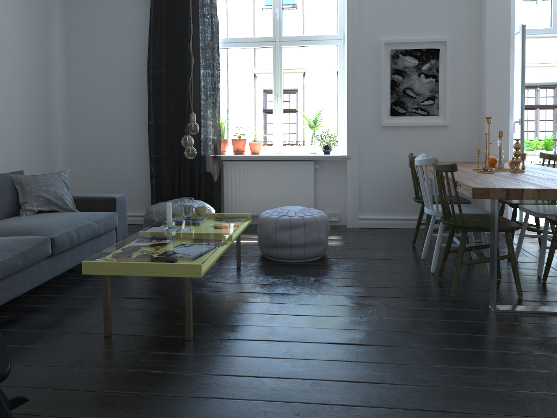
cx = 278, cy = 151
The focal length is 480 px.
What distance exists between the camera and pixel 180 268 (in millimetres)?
2288

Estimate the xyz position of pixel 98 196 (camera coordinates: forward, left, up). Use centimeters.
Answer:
(409, 153, -38)

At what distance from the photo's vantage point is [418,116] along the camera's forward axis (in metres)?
4.96

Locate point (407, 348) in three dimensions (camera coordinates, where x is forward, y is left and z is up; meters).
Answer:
(2.26, -0.61, -0.93)

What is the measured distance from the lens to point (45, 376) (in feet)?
6.65

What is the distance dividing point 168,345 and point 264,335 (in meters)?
0.47

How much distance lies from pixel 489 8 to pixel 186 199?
11.2 ft

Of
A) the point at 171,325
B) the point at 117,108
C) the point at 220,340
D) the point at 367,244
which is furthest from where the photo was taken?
the point at 117,108

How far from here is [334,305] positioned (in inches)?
111

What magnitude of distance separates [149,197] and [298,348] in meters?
3.45

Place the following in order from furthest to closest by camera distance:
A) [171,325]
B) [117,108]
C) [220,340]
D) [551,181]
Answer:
1. [117,108]
2. [551,181]
3. [171,325]
4. [220,340]

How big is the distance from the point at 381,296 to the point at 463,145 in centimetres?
251

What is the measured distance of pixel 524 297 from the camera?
2.93 meters

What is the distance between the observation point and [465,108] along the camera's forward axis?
4.90 metres

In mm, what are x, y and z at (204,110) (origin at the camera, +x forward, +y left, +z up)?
(5097, 790, 437)

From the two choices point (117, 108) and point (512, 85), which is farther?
point (117, 108)

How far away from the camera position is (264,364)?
211cm

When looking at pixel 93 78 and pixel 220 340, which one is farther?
pixel 93 78

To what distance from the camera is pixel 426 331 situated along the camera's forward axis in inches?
96.7

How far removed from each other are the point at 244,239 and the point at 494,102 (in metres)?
2.77

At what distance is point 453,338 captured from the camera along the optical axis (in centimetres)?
236

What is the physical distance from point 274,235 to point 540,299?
6.05ft

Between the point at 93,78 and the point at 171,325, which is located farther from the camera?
the point at 93,78
